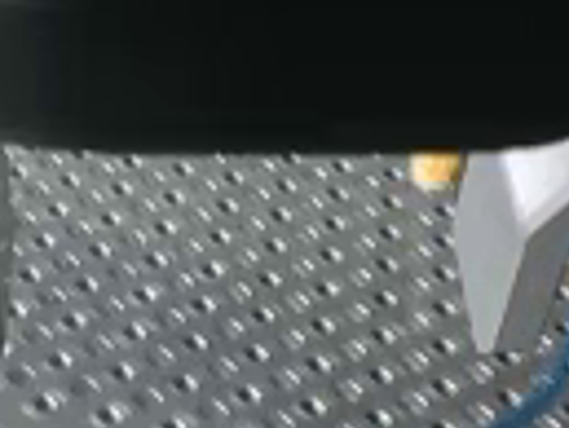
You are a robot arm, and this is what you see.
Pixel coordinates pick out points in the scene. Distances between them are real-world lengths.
Measured point to point, point column 28, row 416 and point column 337, row 205 are 0.16 metres apart.
Measured from the camera, point column 130, row 178 is 0.50 metres away.
Comparing point column 28, row 416 and point column 121, row 196, the more distant object is point column 121, row 196.
Subtracting the depth of point column 315, row 368 from that of point column 222, row 174 gives 0.08 metres.
From the look of it, point column 447, row 297 is 0.47 metres from the camera.
